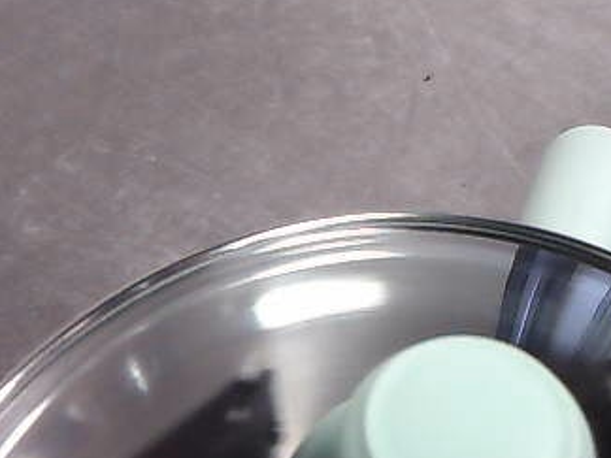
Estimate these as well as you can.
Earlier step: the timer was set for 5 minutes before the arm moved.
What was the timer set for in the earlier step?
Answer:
5 minutes
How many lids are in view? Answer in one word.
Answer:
One
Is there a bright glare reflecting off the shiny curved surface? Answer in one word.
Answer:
Yes
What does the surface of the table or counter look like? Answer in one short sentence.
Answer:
It is a mottled greyish-purple with a few small dark specks.
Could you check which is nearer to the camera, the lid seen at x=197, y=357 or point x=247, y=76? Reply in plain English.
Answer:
The lid seen at x=197, y=357 is closer.
